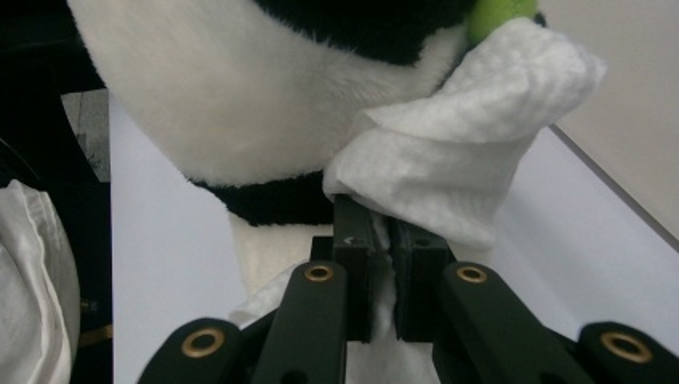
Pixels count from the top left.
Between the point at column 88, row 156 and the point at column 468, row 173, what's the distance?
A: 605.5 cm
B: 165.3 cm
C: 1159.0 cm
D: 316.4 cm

B: 165.3 cm

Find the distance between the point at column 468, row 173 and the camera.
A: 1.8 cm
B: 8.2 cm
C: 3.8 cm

B: 8.2 cm

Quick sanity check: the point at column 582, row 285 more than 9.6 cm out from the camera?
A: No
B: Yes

B: Yes

